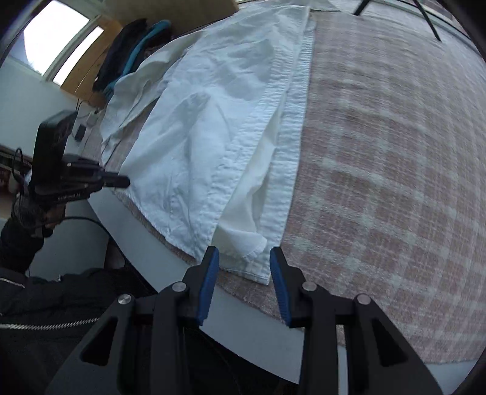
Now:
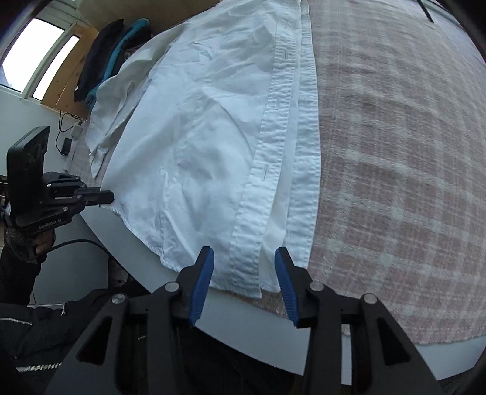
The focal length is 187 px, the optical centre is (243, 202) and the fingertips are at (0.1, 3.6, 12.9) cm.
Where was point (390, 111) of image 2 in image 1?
[373, 125]
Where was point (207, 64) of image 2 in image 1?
[214, 71]
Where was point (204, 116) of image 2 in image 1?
[205, 118]
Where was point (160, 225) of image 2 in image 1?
[169, 208]
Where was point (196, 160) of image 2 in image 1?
[197, 157]
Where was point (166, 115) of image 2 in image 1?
[175, 115]
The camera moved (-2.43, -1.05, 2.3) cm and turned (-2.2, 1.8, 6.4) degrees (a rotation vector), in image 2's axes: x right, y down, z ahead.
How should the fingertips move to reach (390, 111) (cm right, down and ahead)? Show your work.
Match in image 1: (373, 125)
Lens distortion: too large to triangulate
Estimated depth ≈ 12.3 cm
Right of the camera ≈ 14.3 cm
Down from the camera ≈ -8.9 cm
From the fingertips = (right, down, depth) − fingertips = (14.3, -8.9, 12.3) − (0.1, 3.6, 12.9) = (14.2, -12.5, -0.6) cm
Between the fingers? no
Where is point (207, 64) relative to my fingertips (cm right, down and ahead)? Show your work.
Match in image 1: (214, 71)
Lens distortion: too large to triangulate
Estimated depth ≈ 20.5 cm
Right of the camera ≈ -5.0 cm
Down from the camera ≈ -19.2 cm
From the fingertips = (right, down, depth) − fingertips = (-5.0, -19.2, 20.5) − (0.1, 3.6, 12.9) = (-5.1, -22.8, 7.6) cm
Between the fingers? no
